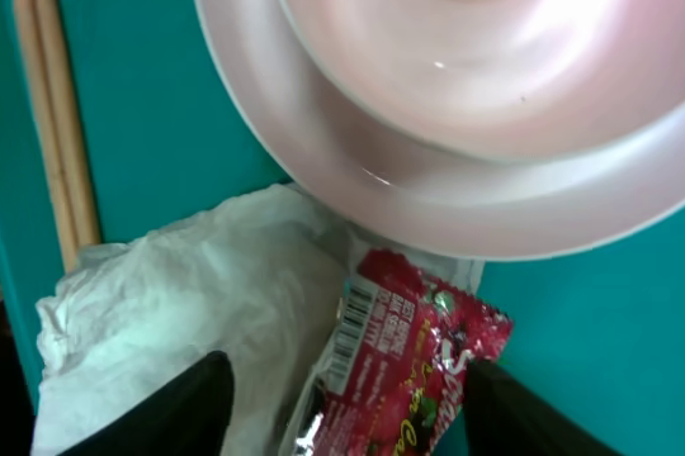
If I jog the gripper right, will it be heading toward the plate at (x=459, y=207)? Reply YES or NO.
YES
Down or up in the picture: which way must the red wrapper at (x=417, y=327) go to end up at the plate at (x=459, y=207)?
up
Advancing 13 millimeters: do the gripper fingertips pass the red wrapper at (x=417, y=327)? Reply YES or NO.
NO
